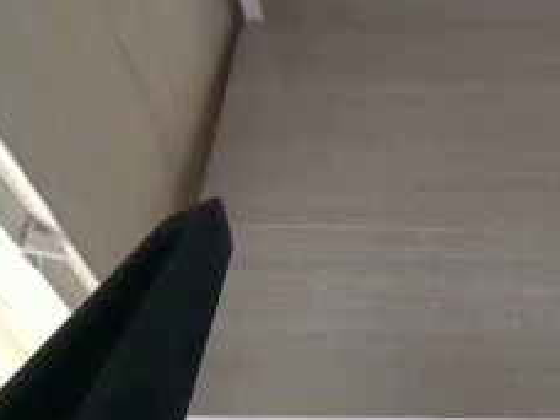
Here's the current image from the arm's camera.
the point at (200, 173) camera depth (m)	0.62
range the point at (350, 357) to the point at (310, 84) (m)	0.22
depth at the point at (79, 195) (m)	0.46
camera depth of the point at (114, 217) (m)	0.50
